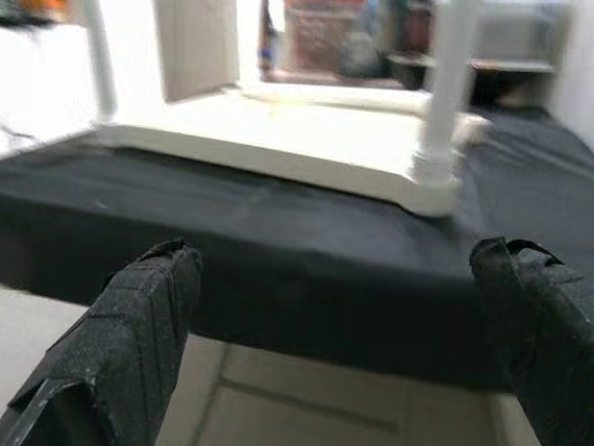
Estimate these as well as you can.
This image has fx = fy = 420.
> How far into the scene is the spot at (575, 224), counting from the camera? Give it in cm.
Depth: 40.7 cm.
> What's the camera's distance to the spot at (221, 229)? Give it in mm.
Depth: 381 mm.
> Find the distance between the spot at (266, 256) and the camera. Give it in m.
Estimated at 0.355 m.
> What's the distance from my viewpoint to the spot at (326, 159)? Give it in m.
Approximately 0.466 m.
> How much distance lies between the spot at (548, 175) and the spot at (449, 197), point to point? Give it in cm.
Around 21.8 cm, point to point.
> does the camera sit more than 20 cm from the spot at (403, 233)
yes
